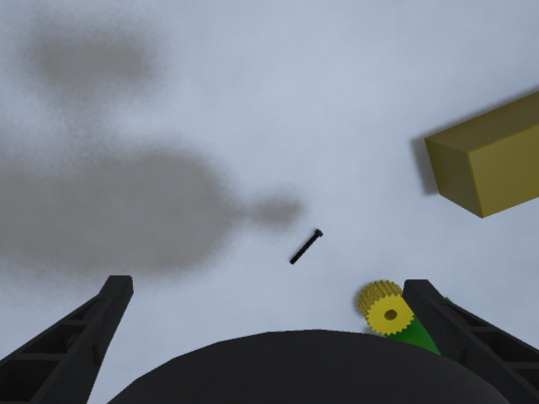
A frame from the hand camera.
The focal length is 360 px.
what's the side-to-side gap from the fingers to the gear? 2.7 inches to the right, roughly.
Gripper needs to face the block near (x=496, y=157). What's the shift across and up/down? 3.8 inches to the right and 1.2 inches up, then it's aligned.
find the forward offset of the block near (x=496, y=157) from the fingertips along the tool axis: 1.9 inches ahead.
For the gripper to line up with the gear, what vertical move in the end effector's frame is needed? Move 2.1 inches down.
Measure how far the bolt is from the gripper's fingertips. It measures 3.4 inches.
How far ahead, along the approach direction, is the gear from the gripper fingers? Looks like 2.6 inches.
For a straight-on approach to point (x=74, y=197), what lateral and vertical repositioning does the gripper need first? You'd go 3.7 inches to the left and 0.1 inches up.
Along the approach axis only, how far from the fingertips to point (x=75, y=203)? 3.0 inches from the fingertips.
